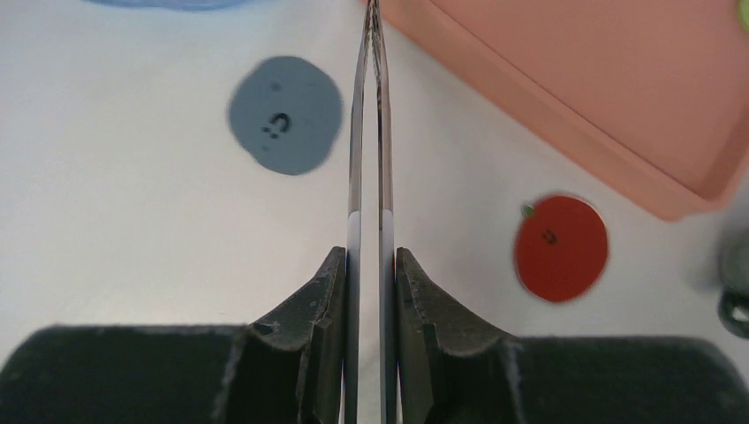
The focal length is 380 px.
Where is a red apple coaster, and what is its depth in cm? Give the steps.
Pixel: (563, 238)
Edge pixels: (561, 196), (561, 301)
Span in pixels = 301 - 196 = 105 px
True span ≈ 8.3 cm
Depth = focal length × true span / span in pixels = 380 × 8.3 / 105 = 30.0 cm
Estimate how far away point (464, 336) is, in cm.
6.9
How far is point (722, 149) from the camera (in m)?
0.31
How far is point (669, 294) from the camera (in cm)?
31.0
